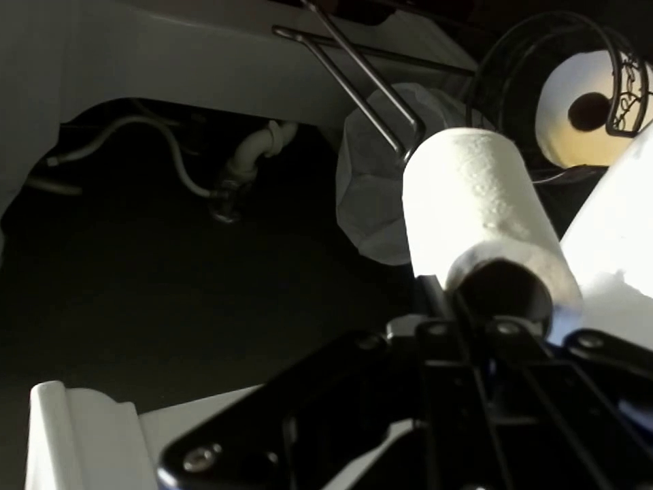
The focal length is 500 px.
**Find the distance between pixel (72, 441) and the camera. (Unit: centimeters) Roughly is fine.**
about 35 cm

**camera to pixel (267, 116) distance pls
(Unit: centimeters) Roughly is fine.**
about 88 cm

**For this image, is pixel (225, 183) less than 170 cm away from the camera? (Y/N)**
Y

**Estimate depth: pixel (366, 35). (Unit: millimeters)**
about 1008 mm

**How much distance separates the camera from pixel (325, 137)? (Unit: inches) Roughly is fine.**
about 46 in

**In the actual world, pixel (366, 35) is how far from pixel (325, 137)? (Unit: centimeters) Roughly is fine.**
about 25 cm

